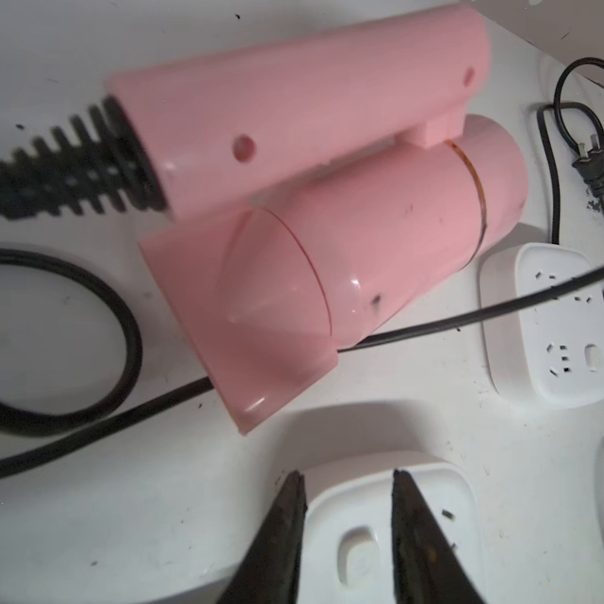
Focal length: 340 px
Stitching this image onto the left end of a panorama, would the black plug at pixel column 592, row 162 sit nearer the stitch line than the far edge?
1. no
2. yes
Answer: 2
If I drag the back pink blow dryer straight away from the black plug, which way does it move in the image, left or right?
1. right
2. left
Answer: 2
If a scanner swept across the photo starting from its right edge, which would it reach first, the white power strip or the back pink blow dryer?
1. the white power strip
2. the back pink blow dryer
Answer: 1
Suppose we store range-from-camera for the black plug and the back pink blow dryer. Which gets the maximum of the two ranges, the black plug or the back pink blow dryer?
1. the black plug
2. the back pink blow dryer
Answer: 1
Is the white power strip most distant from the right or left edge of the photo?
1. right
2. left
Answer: 2
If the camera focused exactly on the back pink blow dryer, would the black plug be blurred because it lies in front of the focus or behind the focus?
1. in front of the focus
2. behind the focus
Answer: 2
